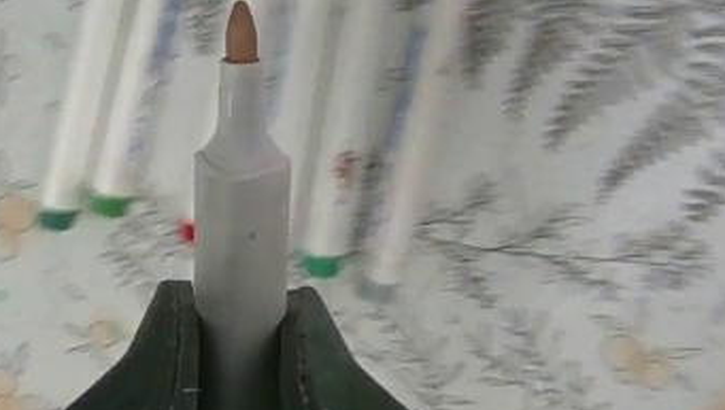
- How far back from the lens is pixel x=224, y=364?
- 130mm
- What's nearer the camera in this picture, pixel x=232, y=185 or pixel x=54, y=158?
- pixel x=232, y=185
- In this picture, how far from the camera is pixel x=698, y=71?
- 235mm
